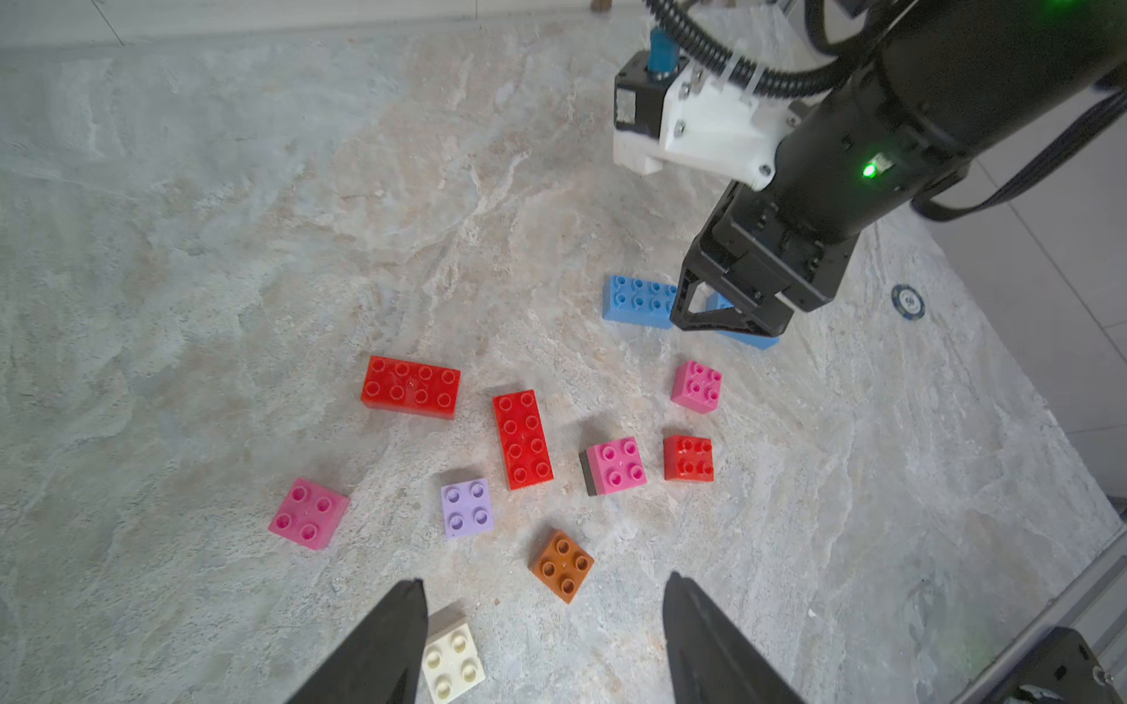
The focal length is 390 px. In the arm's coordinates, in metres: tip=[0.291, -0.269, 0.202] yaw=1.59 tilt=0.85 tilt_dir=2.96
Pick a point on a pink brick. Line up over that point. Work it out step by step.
Pink brick: pixel (307, 519)
Going straight down, the gripper lands at: (488, 550)
Offset right in the image ≈ -0.109 m
Offset up in the image ≈ 0.019 m
Image right, in the arm's axes = (cos(yaw), sin(yaw)) = (cos(1.59), sin(1.59)) = (-0.019, 1.000)
Image up, in the arm's axes = (-sin(yaw), cos(yaw)) = (-1.000, -0.019)
Move = offset right × image right + offset up × image up = -0.109 × (-0.019, 1.000) + 0.019 × (-1.000, -0.019) = (-0.017, -0.109) m
Target = tip + move = (0.291, -0.269) + (-0.017, -0.109) = (0.274, -0.378) m
Length of the move = √((-0.017)² + (-0.109)²) = 0.110 m
Lined up before the move (within 0.02 m)? 0.110 ≥ 0.02, so no
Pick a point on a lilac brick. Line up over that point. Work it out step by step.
Lilac brick: pixel (467, 504)
Going straight down, the gripper lands at: (488, 550)
Offset right in the image ≈ -0.016 m
Offset up in the image ≈ 0.026 m
Image right, in the arm's axes = (cos(yaw), sin(yaw)) = (cos(1.59), sin(1.59)) = (-0.019, 1.000)
Image up, in the arm's axes = (-sin(yaw), cos(yaw)) = (-1.000, -0.019)
Move = offset right × image right + offset up × image up = -0.016 × (-0.019, 1.000) + 0.026 × (-1.000, -0.019) = (-0.026, -0.016) m
Target = tip + move = (0.291, -0.269) + (-0.026, -0.016) = (0.265, -0.285) m
Length of the move = √((-0.026)² + (-0.016)²) = 0.031 m
Lined up before the move (within 0.02 m)? 0.031 ≥ 0.02, so no
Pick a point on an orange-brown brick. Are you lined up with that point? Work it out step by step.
Orange-brown brick: pixel (561, 565)
Going straight down, the gripper lands at: (488, 550)
Offset right in the image ≈ 0.046 m
Offset up in the image ≈ -0.009 m
Image right, in the arm's axes = (cos(yaw), sin(yaw)) = (cos(1.59), sin(1.59)) = (-0.019, 1.000)
Image up, in the arm's axes = (-sin(yaw), cos(yaw)) = (-1.000, -0.019)
Move = offset right × image right + offset up × image up = 0.046 × (-0.019, 1.000) + (-0.009) × (-1.000, -0.019) = (0.008, 0.046) m
Target = tip + move = (0.291, -0.269) + (0.008, 0.046) = (0.299, -0.223) m
Length of the move = √(0.008² + 0.046²) = 0.047 m
Lined up (within 0.02 m)? 0.047 ≥ 0.02, so no
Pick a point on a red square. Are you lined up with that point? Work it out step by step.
Red square: pixel (687, 450)
Going straight down, the gripper lands at: (488, 550)
Offset right in the image ≈ 0.145 m
Offset up in the image ≈ 0.063 m
Image right, in the arm's axes = (cos(yaw), sin(yaw)) = (cos(1.59), sin(1.59)) = (-0.019, 1.000)
Image up, in the arm's axes = (-sin(yaw), cos(yaw)) = (-1.000, -0.019)
Move = offset right × image right + offset up × image up = 0.145 × (-0.019, 1.000) + 0.063 × (-1.000, -0.019) = (-0.066, 0.144) m
Target = tip + move = (0.291, -0.269) + (-0.066, 0.144) = (0.225, -0.125) m
Length of the move = √((-0.066)² + 0.144²) = 0.158 m
Lined up (within 0.02 m)? 0.158 ≥ 0.02, so no
